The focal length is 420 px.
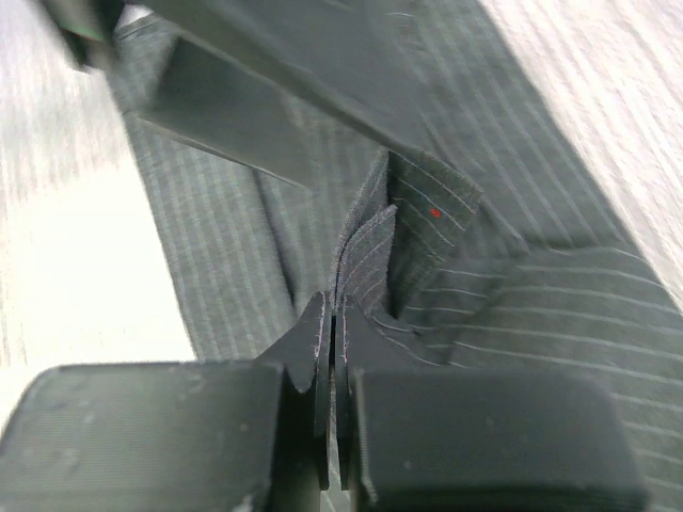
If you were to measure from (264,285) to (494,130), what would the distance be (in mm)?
181

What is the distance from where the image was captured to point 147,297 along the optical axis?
29.1cm

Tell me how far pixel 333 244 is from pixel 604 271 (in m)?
0.161

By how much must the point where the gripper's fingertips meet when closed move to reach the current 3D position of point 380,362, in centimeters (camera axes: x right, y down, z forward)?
(1.1, 0.4, -6.2)

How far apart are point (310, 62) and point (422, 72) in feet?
0.715

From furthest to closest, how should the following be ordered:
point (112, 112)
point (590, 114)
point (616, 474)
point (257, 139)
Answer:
point (112, 112) > point (590, 114) > point (257, 139) > point (616, 474)

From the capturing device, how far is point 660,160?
0.251 m

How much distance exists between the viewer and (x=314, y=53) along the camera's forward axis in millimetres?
97

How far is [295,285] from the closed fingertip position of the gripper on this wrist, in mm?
124

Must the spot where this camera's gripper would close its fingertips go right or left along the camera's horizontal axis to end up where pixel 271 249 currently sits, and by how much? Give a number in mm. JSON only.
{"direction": "left", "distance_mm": 45}

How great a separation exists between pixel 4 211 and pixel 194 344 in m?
0.204

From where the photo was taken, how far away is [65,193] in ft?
1.066

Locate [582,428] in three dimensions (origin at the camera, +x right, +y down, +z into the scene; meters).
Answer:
(0.019, 0.013, 0.032)

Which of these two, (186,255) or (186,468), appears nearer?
(186,468)

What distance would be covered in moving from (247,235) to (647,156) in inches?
10.14

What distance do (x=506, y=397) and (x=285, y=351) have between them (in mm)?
66

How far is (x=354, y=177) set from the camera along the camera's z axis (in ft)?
0.911

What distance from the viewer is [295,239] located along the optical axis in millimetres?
278

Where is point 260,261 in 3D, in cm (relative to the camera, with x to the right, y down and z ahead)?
(-5.5, 0.4, 27.9)

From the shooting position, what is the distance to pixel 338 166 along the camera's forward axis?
0.282 meters

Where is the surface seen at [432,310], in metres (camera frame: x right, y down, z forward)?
(0.053, 0.033, 0.247)

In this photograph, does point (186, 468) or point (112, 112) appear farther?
point (112, 112)

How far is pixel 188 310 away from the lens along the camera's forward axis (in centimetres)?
28.2

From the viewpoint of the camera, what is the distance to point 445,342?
0.241 meters

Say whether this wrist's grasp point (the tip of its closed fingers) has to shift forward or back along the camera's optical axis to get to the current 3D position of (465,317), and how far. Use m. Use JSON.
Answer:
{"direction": "forward", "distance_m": 0.094}

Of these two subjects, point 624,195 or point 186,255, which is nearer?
point 624,195

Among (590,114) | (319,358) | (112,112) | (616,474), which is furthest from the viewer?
(112,112)
